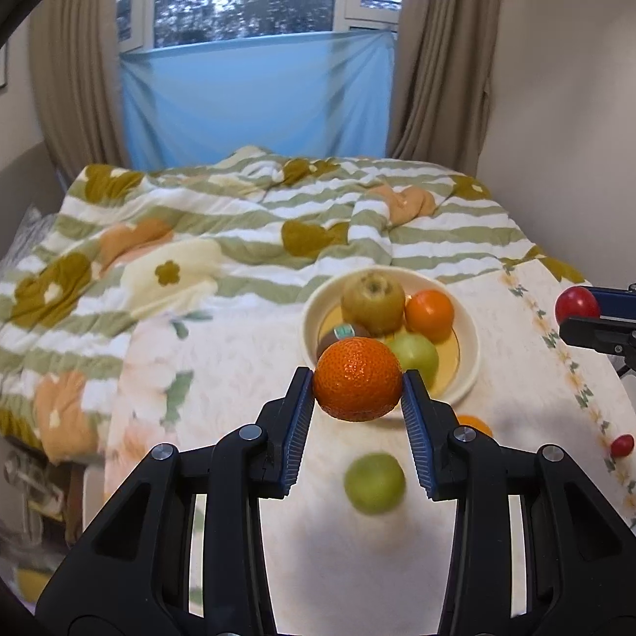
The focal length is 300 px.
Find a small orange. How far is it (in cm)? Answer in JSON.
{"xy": [356, 374], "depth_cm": 10.6}
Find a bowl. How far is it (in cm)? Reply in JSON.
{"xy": [326, 297], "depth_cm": 35.5}
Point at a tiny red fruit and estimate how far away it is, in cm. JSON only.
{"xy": [576, 301], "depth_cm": 14.4}
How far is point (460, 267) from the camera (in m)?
0.69
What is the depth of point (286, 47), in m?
0.97
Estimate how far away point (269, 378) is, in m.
0.30
